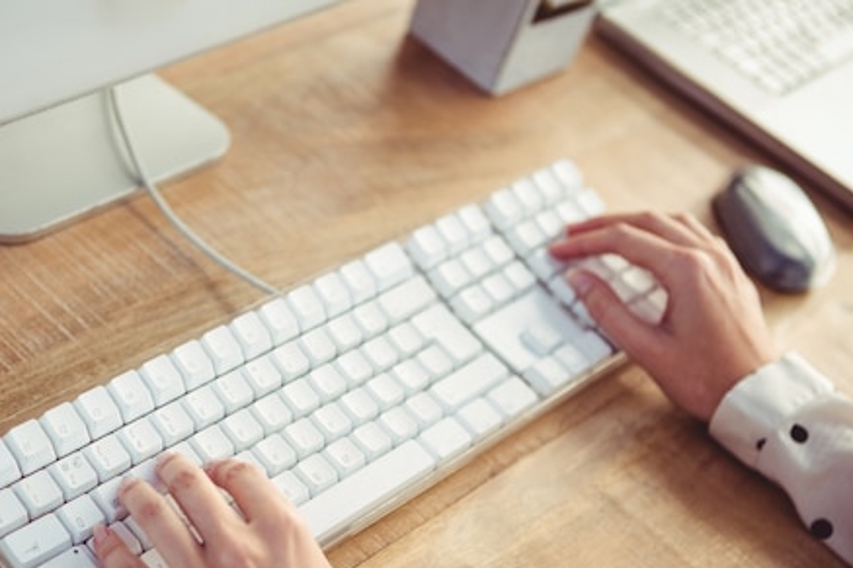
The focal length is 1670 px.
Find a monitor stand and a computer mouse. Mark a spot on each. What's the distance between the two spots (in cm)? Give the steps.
Monitor stand: at (73, 161), depth ≈ 107.6 cm
Computer mouse: at (775, 229), depth ≈ 116.5 cm
Gap across the image ≈ 48.0 cm
Depth gap = 116.5 - 107.6 = 8.9 cm
Total distance = √(gap across the image² + depth gap²) = √(48.0² + 8.9²) = 48.8 cm
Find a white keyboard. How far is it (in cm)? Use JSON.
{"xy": [303, 401], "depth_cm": 96.5}
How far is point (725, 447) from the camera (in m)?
1.070
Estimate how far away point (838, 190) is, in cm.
124.7
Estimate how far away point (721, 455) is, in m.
1.071
